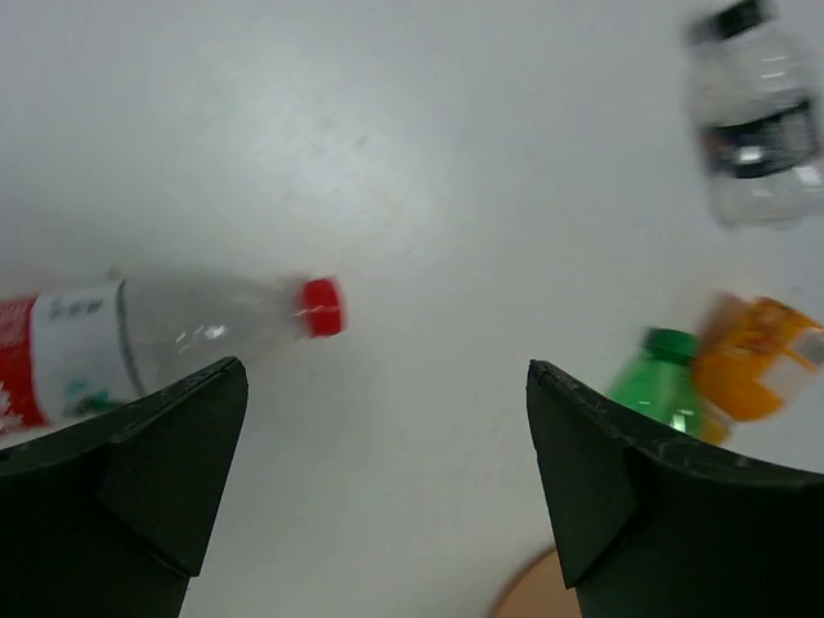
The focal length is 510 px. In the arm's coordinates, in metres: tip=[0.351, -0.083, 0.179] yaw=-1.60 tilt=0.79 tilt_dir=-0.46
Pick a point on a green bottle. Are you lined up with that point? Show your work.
Green bottle: pixel (653, 386)
Where the gripper would land if lowered straight down: (300, 302)
Offset right in the image ≈ 0.265 m
Offset up in the image ≈ -0.082 m
Image right, in the arm's axes = (cos(yaw), sin(yaw)) = (cos(-1.60), sin(-1.60)) = (-0.029, -1.000)
Image up, in the arm's axes = (-sin(yaw), cos(yaw)) = (1.000, -0.029)
Move = offset right × image right + offset up × image up = 0.265 × (-0.029, -1.000) + (-0.082) × (1.000, -0.029) = (-0.090, -0.263) m
Goal = tip + move = (0.351, -0.083) + (-0.090, -0.263) = (0.261, -0.346) m
Distance to move = √((-0.090)² + (-0.263)²) = 0.278 m
Lined up (within 0.02 m)? 0.278 ≥ 0.02, so no
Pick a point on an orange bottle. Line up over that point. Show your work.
Orange bottle: pixel (762, 363)
Where the gripper would land if lowered straight down: (300, 302)
Offset right in the image ≈ 0.330 m
Offset up in the image ≈ -0.062 m
Image right, in the arm's axes = (cos(yaw), sin(yaw)) = (cos(-1.60), sin(-1.60)) = (-0.029, -1.000)
Image up, in the arm's axes = (-sin(yaw), cos(yaw)) = (1.000, -0.029)
Move = offset right × image right + offset up × image up = 0.330 × (-0.029, -1.000) + (-0.062) × (1.000, -0.029) = (-0.072, -0.328) m
Goal = tip + move = (0.351, -0.083) + (-0.072, -0.328) = (0.279, -0.411) m
Distance to move = √((-0.072)² + (-0.328)²) = 0.336 m
Lined up before the move (within 0.02 m)? 0.336 ≥ 0.02, so no
